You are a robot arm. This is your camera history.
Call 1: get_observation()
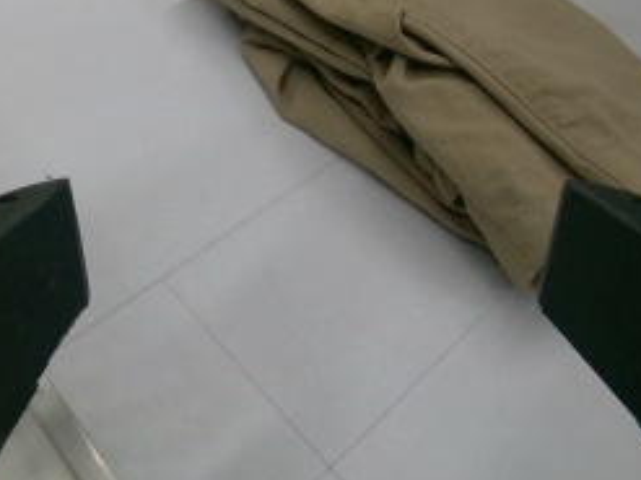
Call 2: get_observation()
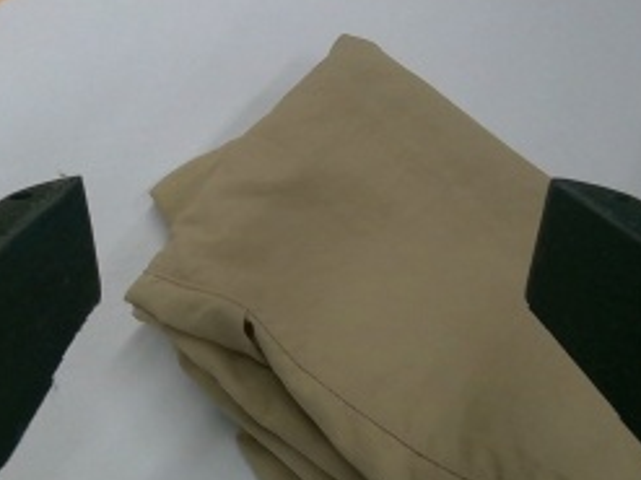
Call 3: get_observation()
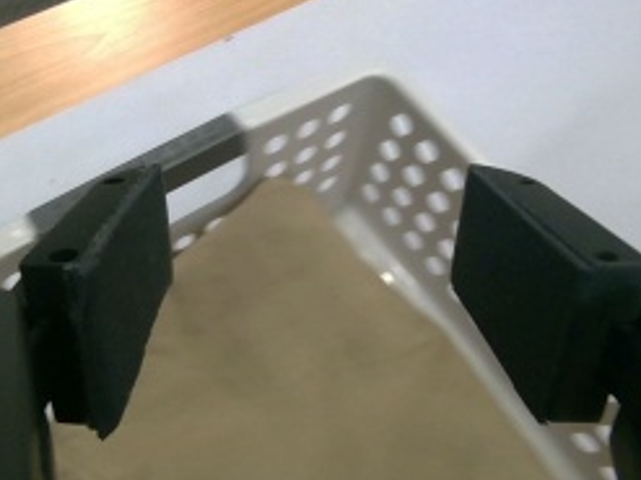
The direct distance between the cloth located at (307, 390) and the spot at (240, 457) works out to 3.4 cm.
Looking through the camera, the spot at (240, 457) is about 19.2 cm away.
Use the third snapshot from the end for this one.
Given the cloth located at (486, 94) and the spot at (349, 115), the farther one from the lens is the spot at (349, 115).
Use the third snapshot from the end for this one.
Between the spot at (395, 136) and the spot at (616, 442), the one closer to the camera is the spot at (616, 442).
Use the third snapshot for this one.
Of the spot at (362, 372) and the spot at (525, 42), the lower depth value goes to the spot at (362, 372).
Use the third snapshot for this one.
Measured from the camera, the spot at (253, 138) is 20.5 cm away.
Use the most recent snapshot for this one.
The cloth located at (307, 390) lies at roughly 20.7 cm from the camera.
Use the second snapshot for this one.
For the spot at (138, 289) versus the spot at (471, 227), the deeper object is the spot at (471, 227).
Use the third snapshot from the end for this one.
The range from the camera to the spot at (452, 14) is 23.8 cm.
